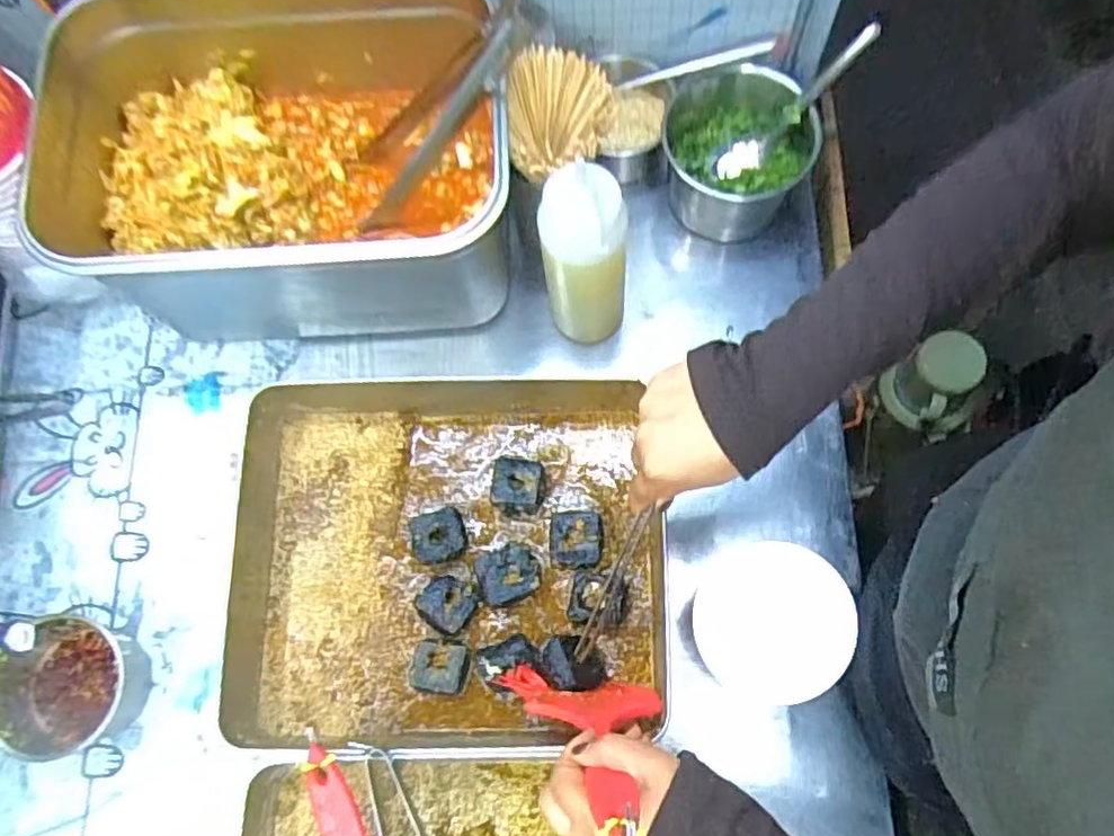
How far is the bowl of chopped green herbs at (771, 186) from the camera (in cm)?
65.3
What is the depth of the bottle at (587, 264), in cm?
57.1
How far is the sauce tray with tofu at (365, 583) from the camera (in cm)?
56.8
